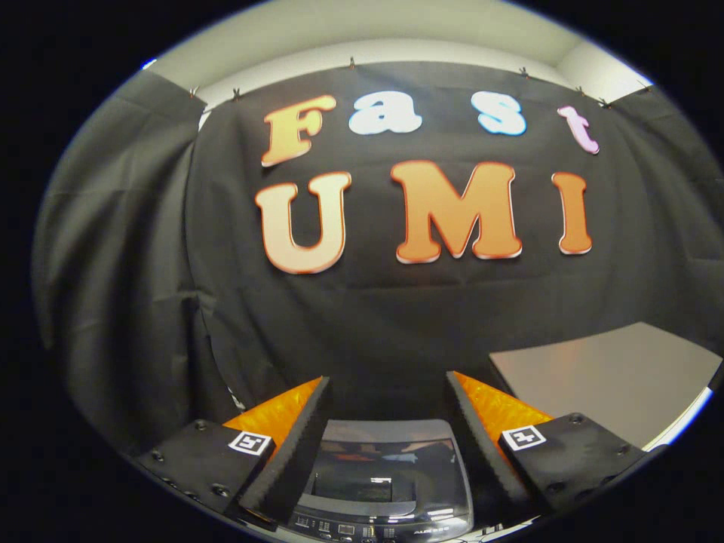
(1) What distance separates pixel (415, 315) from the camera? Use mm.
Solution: 686 mm.
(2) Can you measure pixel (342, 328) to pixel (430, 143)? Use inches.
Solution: 28.4 in.
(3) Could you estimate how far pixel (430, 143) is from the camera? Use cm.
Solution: 66.8 cm.
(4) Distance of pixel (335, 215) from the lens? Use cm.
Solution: 70.8 cm.
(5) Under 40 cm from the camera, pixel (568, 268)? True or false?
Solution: False.
